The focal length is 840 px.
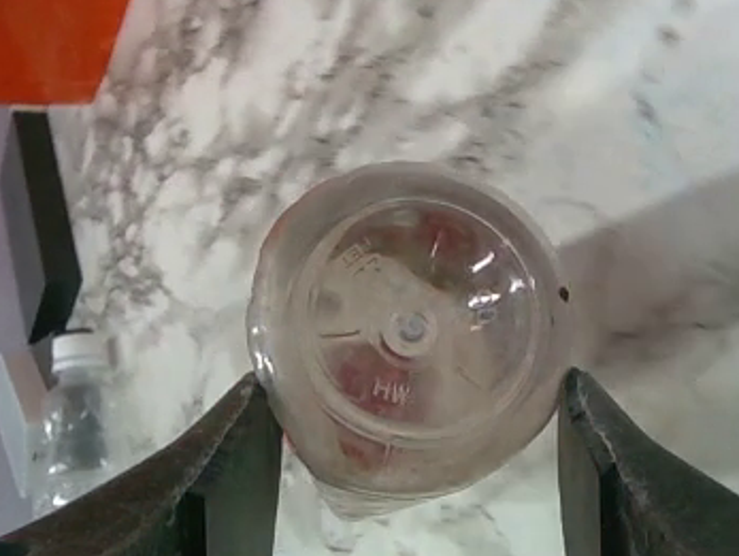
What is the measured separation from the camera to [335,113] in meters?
0.308

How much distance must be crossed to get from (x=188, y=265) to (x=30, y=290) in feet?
0.902

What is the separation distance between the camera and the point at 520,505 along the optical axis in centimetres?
23.2

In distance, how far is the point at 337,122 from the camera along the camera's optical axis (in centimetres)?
30.7

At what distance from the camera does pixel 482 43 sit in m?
0.235

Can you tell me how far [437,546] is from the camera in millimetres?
268

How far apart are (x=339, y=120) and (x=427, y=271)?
177 mm

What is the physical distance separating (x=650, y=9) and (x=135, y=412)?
0.439 metres

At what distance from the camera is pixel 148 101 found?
0.486 metres

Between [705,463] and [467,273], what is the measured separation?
0.080 metres

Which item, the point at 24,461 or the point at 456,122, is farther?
the point at 24,461

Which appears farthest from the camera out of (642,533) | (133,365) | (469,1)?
(133,365)

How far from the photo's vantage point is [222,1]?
15.35 inches

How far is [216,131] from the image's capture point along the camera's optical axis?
40.4 cm

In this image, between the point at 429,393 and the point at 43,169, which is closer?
the point at 429,393

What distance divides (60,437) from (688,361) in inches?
20.75

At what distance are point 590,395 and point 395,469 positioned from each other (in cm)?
3.4

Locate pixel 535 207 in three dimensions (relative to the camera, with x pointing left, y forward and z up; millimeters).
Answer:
(-44, 220, 19)

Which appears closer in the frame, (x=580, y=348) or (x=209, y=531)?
(x=209, y=531)

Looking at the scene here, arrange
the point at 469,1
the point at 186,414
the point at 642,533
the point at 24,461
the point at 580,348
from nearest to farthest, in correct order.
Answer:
the point at 642,533 → the point at 580,348 → the point at 469,1 → the point at 186,414 → the point at 24,461

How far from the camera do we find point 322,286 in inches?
5.41

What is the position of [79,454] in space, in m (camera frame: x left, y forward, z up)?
(0.202, 0.611, -0.125)

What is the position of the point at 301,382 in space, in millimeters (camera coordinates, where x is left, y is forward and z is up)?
(10, 133, -16)
